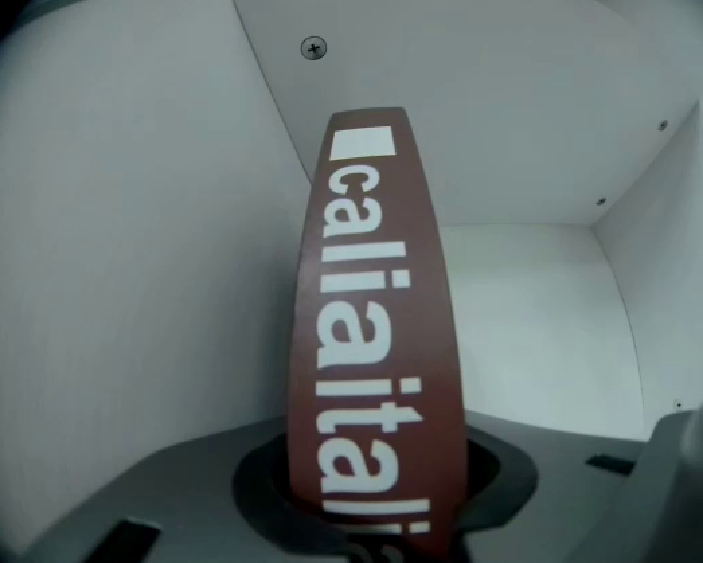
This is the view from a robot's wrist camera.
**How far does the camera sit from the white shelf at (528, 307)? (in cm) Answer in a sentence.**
The estimated depth of the white shelf at (528, 307) from the camera is 16.7 centimetres.

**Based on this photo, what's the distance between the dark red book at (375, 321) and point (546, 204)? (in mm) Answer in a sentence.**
Measured point to point, the dark red book at (375, 321) and point (546, 204) are 261 millimetres apart.

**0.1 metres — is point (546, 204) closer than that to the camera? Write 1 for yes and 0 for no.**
0

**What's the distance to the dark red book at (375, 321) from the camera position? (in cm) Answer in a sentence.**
In this image, the depth of the dark red book at (375, 321) is roughly 5.8 centimetres.

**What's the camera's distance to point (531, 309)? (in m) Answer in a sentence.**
From where the picture was taken, point (531, 309) is about 0.166 metres away.

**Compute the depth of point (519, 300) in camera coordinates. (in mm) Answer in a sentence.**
From the viewpoint of this photo, point (519, 300) is 173 millimetres away.

